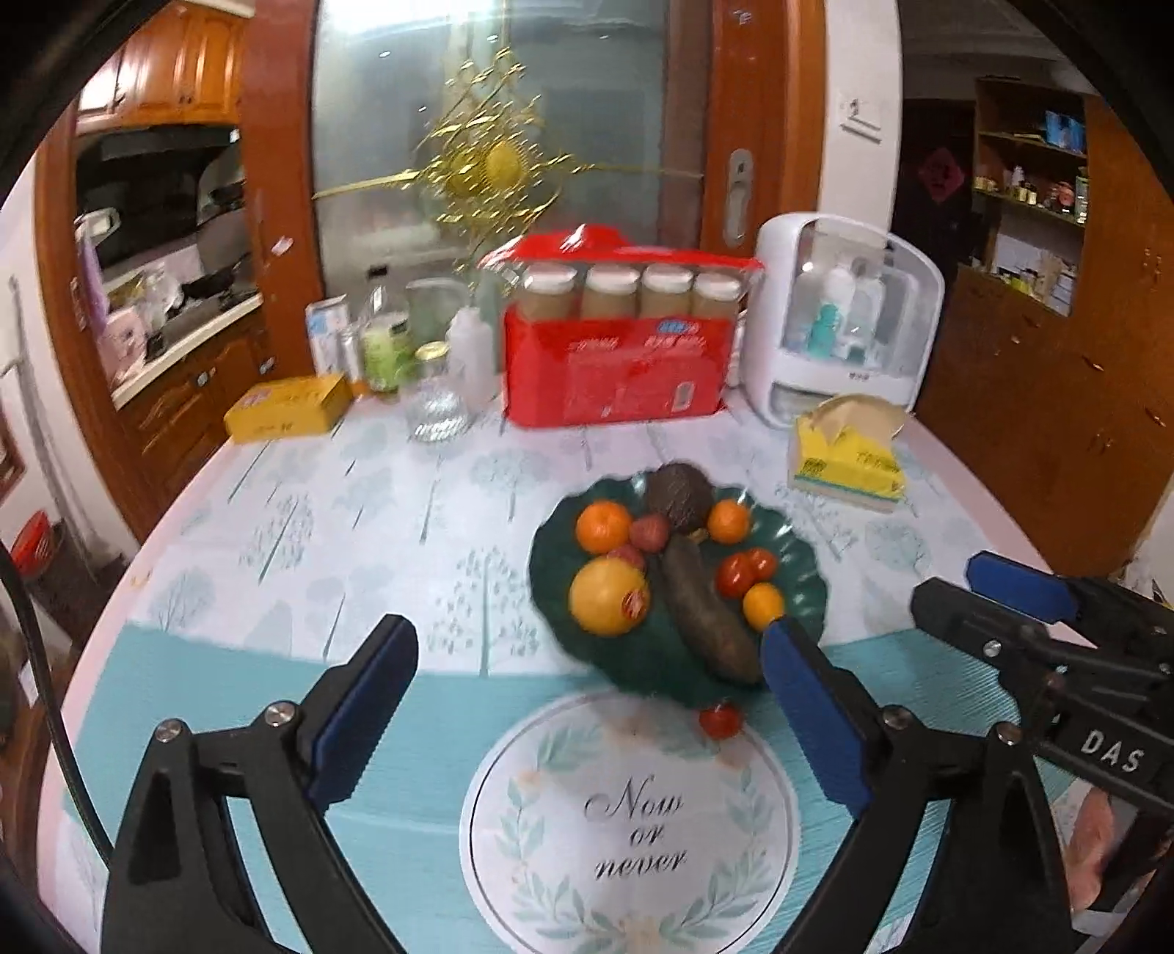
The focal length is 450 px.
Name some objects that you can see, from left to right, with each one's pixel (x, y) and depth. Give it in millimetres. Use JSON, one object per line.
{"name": "yellow box", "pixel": [306, 406], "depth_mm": 512}
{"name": "clear glass jar", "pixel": [435, 410], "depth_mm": 510}
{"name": "red plastic package", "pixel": [634, 332], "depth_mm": 473}
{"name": "dark green plate", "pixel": [652, 658], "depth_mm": 300}
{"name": "dark avocado", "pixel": [679, 491], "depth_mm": 377}
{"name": "dark avocado", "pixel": [706, 625], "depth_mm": 288}
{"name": "red cherry tomato", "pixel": [724, 721], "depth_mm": 247}
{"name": "red cherry tomato", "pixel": [734, 576], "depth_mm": 331}
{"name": "red cherry tomato", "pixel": [764, 563], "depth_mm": 347}
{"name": "yellow tissue pack", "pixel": [841, 448], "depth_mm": 436}

